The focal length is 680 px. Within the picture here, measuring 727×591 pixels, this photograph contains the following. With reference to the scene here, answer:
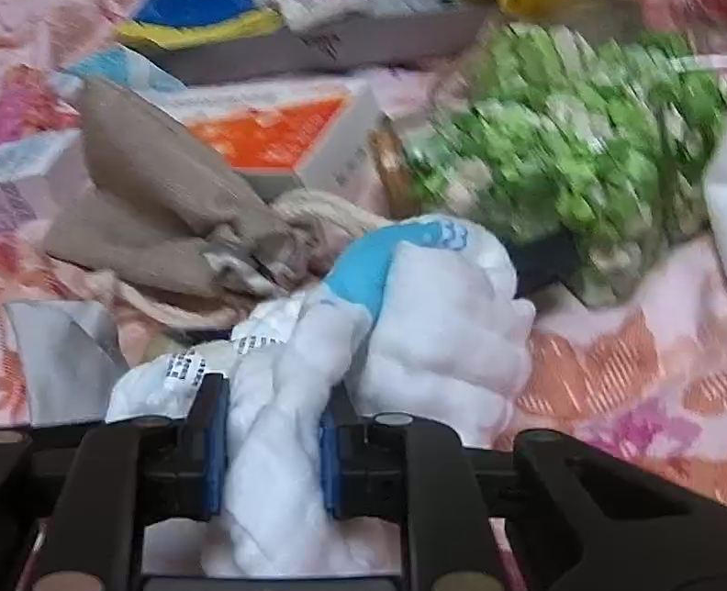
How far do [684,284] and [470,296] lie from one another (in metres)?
0.108

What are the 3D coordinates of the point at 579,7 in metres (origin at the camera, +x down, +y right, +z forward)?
(-0.133, 0.107, 0.294)

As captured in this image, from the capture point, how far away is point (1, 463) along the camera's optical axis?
7.5 centimetres

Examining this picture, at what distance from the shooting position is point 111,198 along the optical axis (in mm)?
319

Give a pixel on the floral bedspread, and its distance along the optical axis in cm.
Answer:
(721,418), 17.6 cm

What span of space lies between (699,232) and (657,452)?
0.086 meters

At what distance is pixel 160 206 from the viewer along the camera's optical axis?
0.939ft

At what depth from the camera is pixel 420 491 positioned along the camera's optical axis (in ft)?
0.264

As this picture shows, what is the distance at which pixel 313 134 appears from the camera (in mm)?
291

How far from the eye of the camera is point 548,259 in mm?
233

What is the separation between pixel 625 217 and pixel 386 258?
103 millimetres

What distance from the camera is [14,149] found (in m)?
0.366

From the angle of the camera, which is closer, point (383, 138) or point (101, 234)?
point (383, 138)

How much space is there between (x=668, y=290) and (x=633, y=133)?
2.30 inches

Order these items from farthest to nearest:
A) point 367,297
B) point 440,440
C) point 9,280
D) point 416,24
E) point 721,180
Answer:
point 416,24
point 9,280
point 721,180
point 367,297
point 440,440

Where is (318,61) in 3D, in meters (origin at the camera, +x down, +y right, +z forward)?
(-0.145, -0.026, 0.404)

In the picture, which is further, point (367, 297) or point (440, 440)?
point (367, 297)

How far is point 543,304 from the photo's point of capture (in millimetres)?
243
